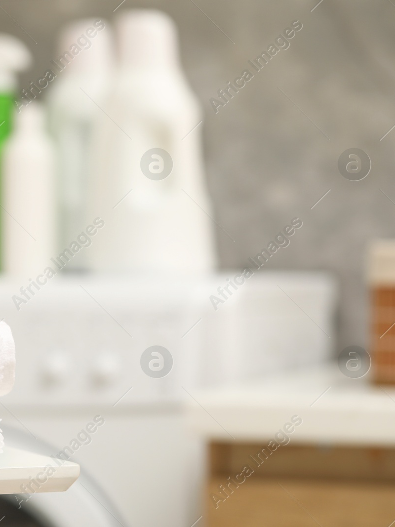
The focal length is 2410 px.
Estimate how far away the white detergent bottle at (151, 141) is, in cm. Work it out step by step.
Edge pixels: (151, 9), (151, 274)
Physical size ≈ 26.0 cm
Apparent size = 274 − 9 = 265 px
Distance = focal length × physical size ÷ apparent size = 2410 × 26.0 ÷ 265 = 236.5 cm
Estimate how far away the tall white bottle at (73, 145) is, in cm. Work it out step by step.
Edge pixels: (95, 18), (59, 266)
Physical size ≈ 25.3 cm
Apparent size = √((95 − 59)² + (266 − 18)²) = 251 px
Distance = focal length × physical size ÷ apparent size = 2410 × 25.3 ÷ 251 = 242.9 cm
